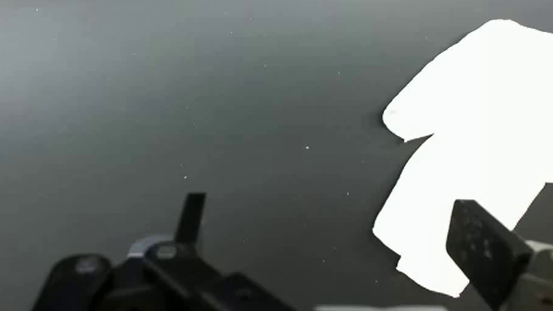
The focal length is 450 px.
Of the cloth @ (488, 122) and the spot at pixel (78, 305), the more distant from the viewpoint is the cloth @ (488, 122).
The distance separating the spot at pixel (18, 128) and the cloth @ (488, 122) is roughly 45.1 centimeters.
The spot at pixel (522, 62) appears at a camera distance of 42.5 centimeters.
The camera depth at the spot at pixel (272, 155) is 43.4 centimeters.
The spot at pixel (272, 155) and the spot at pixel (267, 24) sit about 12.3 centimeters from each other.
Between the spot at pixel (111, 109) and the spot at pixel (522, 62), the distance is 38.4 centimeters.
